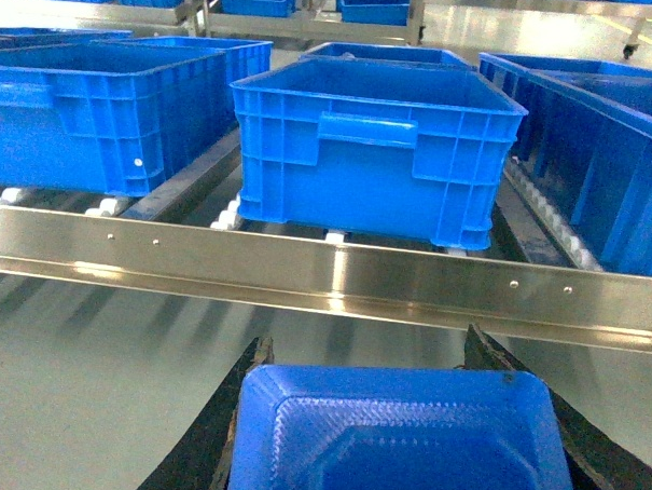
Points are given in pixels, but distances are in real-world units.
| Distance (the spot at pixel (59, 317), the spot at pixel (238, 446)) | 37.8 inches |
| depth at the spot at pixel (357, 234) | 21.5 inches |
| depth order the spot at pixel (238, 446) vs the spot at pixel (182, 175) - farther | the spot at pixel (182, 175) |
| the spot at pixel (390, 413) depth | 2.4 inches |
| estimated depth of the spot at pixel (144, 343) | 32.1 inches |
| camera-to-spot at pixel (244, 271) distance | 20.2 inches |
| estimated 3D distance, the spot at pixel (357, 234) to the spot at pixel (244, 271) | 5.7 inches |
